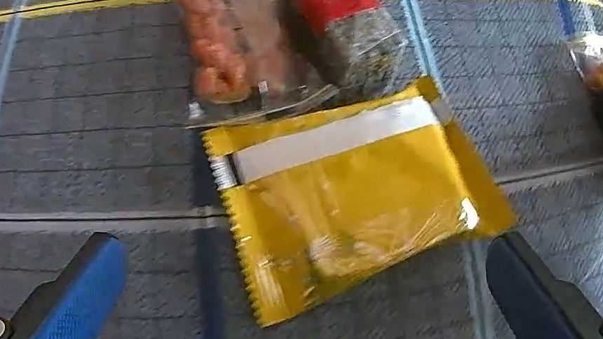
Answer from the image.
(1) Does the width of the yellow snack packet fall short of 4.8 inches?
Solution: yes
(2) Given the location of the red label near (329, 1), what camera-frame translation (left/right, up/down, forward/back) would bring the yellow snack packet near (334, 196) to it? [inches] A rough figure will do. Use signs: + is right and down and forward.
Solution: +0, -3, +1
